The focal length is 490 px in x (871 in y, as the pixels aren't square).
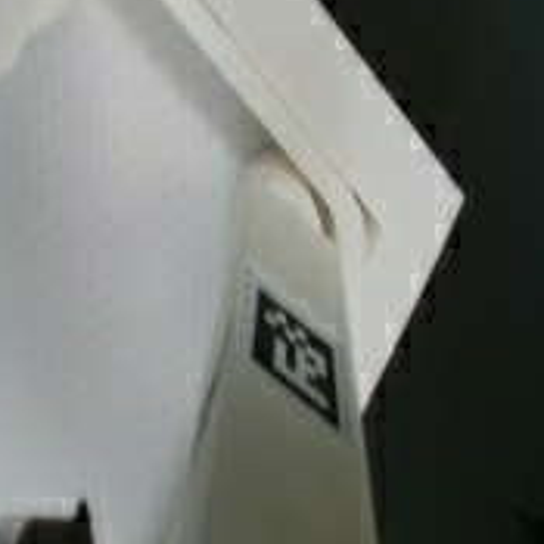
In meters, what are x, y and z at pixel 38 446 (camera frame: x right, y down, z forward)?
(-0.100, 0.042, 0.208)

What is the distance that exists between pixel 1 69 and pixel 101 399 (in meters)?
0.088

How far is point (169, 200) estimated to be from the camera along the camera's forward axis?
0.190m

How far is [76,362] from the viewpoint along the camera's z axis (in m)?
0.202

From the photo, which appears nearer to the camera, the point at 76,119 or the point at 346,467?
the point at 346,467

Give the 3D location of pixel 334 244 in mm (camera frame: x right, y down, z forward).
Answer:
(20, -5, 156)

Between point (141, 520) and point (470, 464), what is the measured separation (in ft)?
0.488

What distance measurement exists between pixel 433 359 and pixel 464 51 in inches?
2.82

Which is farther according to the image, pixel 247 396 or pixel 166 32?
pixel 166 32

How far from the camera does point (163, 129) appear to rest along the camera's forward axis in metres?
0.184

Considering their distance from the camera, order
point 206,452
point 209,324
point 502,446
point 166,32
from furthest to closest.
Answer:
point 502,446 > point 209,324 > point 166,32 > point 206,452

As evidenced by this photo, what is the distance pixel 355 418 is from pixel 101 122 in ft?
0.403

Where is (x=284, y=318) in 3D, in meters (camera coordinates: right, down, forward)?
(0.003, 0.006, 0.113)

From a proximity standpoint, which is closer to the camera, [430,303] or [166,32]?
[166,32]

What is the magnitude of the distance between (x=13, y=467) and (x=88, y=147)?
0.291 ft

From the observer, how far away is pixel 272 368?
3.88 inches

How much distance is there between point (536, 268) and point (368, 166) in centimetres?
8.9

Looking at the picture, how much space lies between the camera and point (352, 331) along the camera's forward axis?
0.174 metres

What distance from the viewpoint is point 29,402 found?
20.4 cm

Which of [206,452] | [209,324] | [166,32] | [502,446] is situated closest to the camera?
[206,452]

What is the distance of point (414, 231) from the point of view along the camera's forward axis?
0.168 meters

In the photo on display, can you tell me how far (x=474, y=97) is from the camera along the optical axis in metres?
0.189

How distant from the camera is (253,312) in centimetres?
10.8
